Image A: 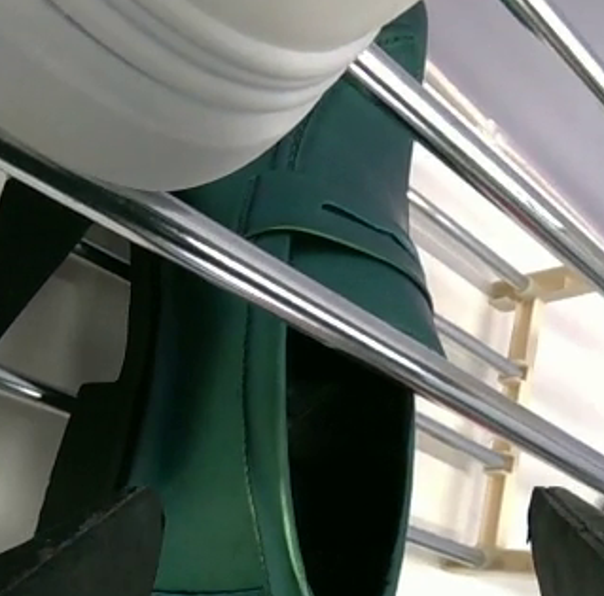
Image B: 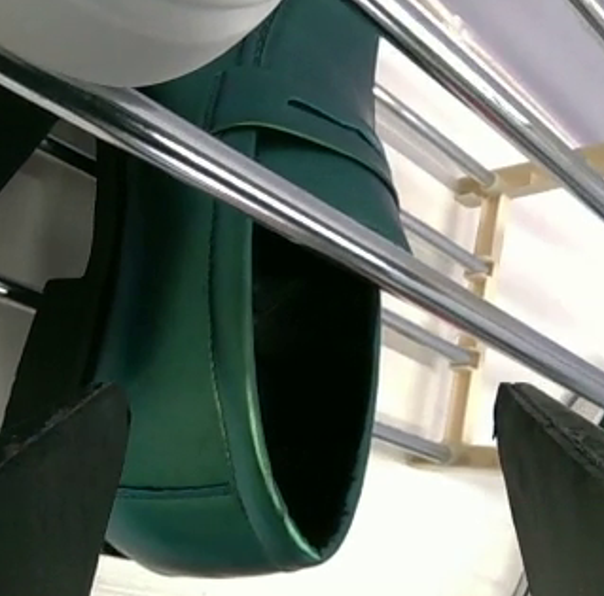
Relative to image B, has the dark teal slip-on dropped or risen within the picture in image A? dropped
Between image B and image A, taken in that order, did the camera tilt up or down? up
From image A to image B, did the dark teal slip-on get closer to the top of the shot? yes
